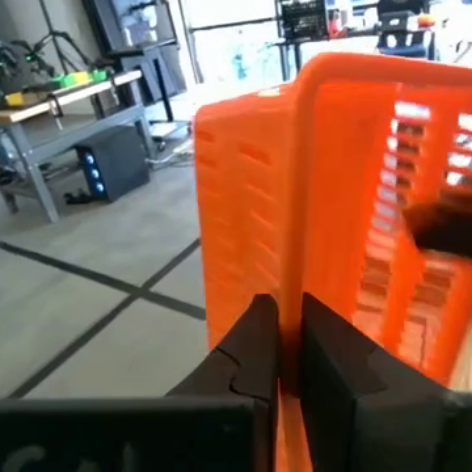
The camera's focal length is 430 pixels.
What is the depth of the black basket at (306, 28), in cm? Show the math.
Real size ≈ 49.8 cm
Edges: (279, 20), (327, 20)
Apparent size = 327 - 279 = 48 px
Distance = focal length * real size / apparent size = 430 * 49.8 / 48 = 446.1 cm
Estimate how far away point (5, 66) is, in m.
3.307
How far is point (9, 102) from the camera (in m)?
3.266
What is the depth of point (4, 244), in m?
3.292
